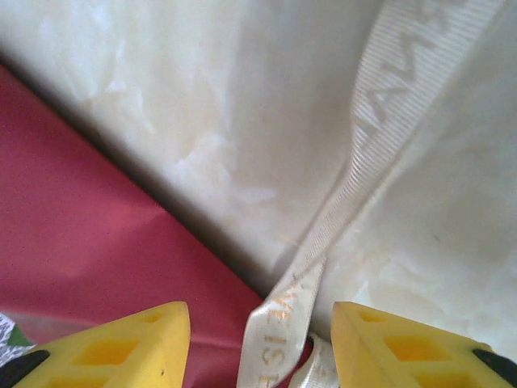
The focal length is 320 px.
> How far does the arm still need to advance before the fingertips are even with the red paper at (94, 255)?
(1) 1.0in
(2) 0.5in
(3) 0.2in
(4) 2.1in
4
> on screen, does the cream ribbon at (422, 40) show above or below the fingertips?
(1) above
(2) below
1
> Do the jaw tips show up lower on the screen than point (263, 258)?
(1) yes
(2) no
1
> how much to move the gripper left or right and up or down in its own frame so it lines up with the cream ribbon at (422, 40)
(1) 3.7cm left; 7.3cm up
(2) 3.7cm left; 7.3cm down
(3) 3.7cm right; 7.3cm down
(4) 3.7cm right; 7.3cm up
4
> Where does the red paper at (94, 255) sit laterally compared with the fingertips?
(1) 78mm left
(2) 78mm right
1
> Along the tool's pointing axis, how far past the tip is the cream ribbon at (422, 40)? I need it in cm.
1.1cm
